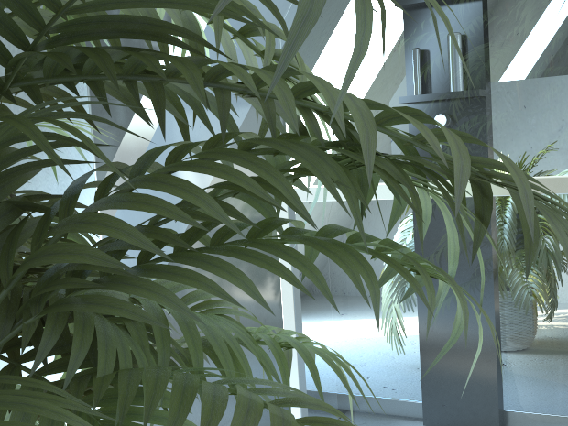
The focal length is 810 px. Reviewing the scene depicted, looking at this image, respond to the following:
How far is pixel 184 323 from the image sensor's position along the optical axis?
1.87 feet

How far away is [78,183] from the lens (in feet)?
1.75

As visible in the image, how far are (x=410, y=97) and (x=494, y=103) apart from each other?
0.54 feet

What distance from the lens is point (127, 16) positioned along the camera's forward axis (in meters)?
0.50

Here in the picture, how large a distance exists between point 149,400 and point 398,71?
126 centimetres

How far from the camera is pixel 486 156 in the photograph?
5.10 feet

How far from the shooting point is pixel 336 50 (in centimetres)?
168

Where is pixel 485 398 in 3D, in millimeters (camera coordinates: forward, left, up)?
(1600, -395, -364)

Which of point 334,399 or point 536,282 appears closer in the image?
point 536,282

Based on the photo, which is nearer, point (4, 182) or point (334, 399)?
point (4, 182)

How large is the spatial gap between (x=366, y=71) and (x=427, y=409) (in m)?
0.70

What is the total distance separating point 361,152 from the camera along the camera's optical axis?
54cm

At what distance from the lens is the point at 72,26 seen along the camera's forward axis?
51cm

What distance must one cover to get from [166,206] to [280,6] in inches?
52.6

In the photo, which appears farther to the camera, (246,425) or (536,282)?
(536,282)

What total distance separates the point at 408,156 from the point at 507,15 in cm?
107

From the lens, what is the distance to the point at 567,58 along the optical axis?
1466mm

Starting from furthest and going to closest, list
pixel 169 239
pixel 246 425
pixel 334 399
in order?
pixel 334 399
pixel 169 239
pixel 246 425

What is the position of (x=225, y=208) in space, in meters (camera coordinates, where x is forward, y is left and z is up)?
(0.50, 0.04, 0.00)

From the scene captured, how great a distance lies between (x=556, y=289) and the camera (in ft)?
4.97

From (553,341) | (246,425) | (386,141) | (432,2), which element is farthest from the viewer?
(386,141)

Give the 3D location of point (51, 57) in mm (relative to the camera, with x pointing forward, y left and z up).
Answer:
(486, 139, 93)

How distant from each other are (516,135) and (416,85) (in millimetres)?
218
